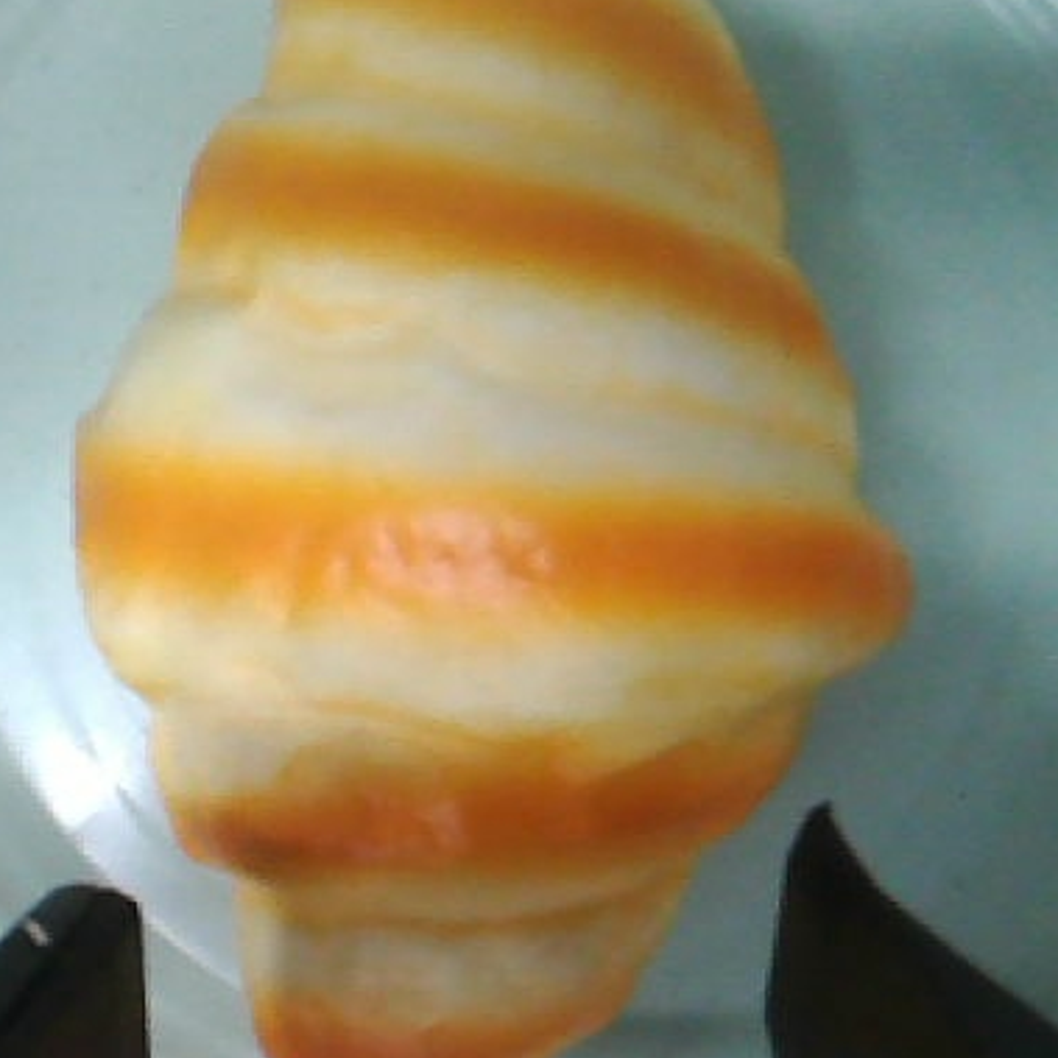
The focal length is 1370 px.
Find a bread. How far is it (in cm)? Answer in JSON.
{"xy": [484, 556], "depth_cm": 11.5}
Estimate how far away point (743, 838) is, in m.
0.163
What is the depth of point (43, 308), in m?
0.164
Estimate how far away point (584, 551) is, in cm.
11.4
